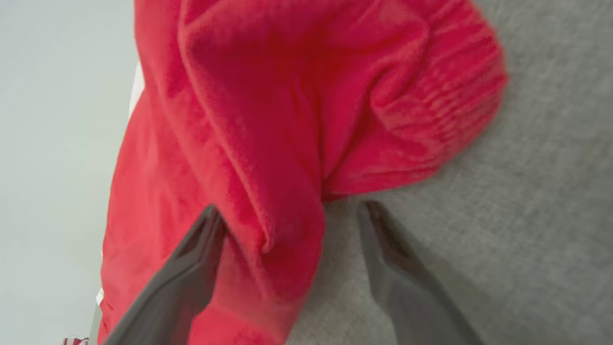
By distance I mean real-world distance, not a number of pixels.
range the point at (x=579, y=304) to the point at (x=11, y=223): 66.6 cm
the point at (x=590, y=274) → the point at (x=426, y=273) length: 3.0 cm
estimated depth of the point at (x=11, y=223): 48.1 cm
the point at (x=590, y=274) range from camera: 6.6 cm
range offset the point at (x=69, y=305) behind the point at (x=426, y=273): 50.8 cm
